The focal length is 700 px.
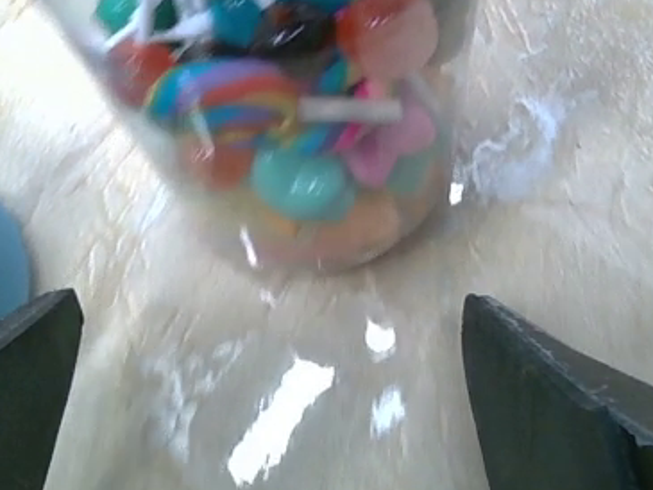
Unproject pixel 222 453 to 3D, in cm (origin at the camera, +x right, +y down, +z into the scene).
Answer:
(-2.3, 4.6, 15.9)

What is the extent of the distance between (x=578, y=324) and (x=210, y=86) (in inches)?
4.12

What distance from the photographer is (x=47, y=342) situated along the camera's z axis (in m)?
0.129

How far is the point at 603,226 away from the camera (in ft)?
0.557

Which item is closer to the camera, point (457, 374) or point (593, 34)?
point (457, 374)

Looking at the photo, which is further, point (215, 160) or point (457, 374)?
point (457, 374)

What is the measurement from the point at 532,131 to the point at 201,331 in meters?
0.098

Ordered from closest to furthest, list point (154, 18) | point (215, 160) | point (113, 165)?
point (154, 18) → point (215, 160) → point (113, 165)

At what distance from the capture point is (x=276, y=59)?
9.8 centimetres

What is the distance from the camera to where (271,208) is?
135 mm

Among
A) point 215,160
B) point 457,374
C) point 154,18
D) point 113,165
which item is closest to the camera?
point 154,18

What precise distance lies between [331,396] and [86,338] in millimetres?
62

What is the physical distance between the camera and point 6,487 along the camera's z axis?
0.112m

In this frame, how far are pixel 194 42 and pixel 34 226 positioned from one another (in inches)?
4.34

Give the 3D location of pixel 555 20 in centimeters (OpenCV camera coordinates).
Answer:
(6.4, -6.3, 19.3)

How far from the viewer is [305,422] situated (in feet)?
0.523

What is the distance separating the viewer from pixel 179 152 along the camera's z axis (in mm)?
121

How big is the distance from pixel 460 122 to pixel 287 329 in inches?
2.79

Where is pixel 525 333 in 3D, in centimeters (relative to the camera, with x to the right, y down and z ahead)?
(3.4, 1.5, 12.1)

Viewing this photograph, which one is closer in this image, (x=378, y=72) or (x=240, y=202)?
(x=378, y=72)

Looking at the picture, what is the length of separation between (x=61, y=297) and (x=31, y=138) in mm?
77

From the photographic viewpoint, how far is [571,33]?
19.1 centimetres

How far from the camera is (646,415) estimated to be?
3.43 inches
